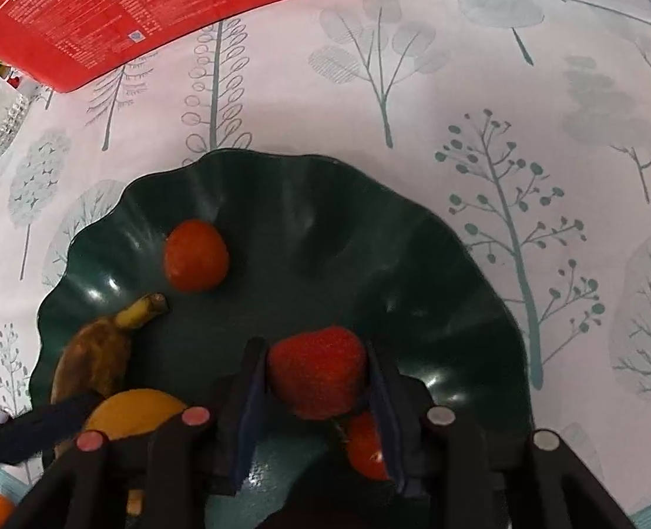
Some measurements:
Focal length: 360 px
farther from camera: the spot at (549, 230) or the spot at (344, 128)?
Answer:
The spot at (344, 128)
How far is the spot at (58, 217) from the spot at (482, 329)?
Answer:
0.253 metres
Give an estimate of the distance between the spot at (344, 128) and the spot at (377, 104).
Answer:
0.022 metres
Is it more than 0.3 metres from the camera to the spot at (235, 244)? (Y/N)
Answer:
N
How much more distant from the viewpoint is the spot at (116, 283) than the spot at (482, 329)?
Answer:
0.042 metres
